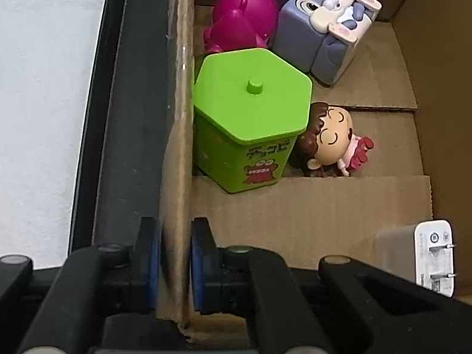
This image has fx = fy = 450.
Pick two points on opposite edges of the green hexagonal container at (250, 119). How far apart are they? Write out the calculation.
True size ≈ 6.8 cm
Opposite edges: (252, 48), (252, 189)
Size in pixels = 189 - 48 = 141 px
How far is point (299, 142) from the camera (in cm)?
21.9
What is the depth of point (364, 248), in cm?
20.9
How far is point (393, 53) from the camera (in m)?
0.26
